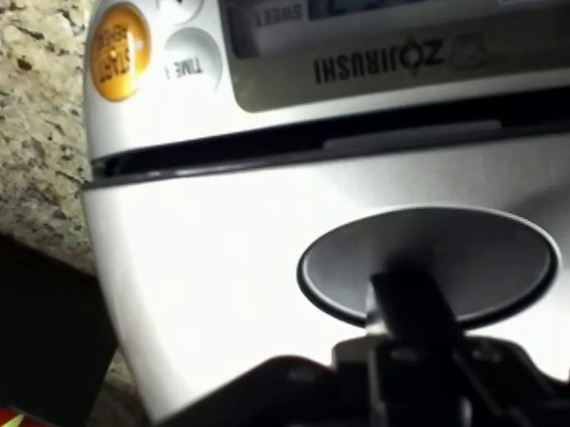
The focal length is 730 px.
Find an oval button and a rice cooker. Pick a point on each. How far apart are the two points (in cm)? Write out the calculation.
Oval button: pixel (123, 36), depth ~ 19.4 cm
Rice cooker: pixel (516, 86), depth ~ 16.0 cm
Difference across the image ~ 9.5 cm
Depth difference = 19.4 - 16.0 = 3.4 cm
Total distance = sqrt(difference across the image**2 + depth difference**2) = sqrt(9.5**2 + 3.4**2) = 10.1 cm
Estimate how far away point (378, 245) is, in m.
0.175
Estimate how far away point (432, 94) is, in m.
0.165
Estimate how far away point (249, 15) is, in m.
0.177
